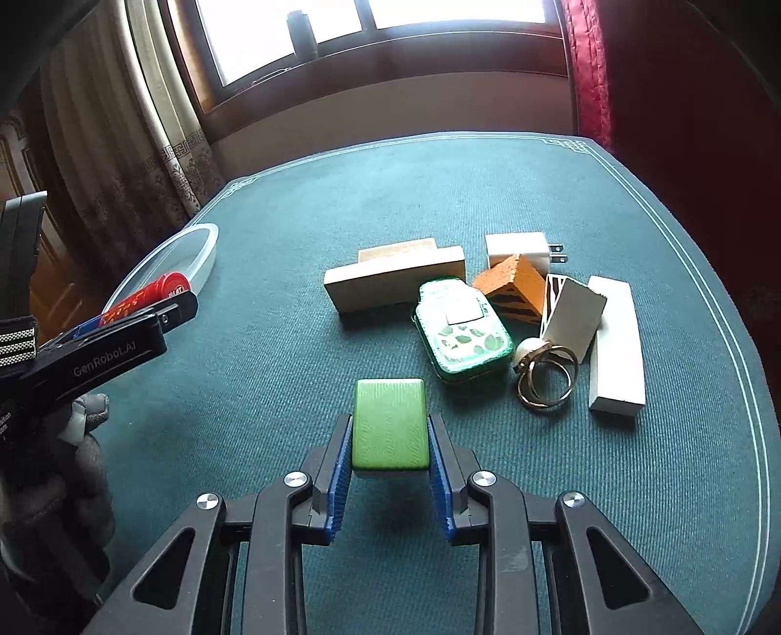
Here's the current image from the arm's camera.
Which of the long wooden block at (383, 281) or the green block at (389, 417) could the wrist camera touch with a longer straight move?
Answer:
the long wooden block
If the image is covered over from the bottom upward, is the green block at (389, 417) hidden before the long wooden block at (383, 281)?
Answer:
yes
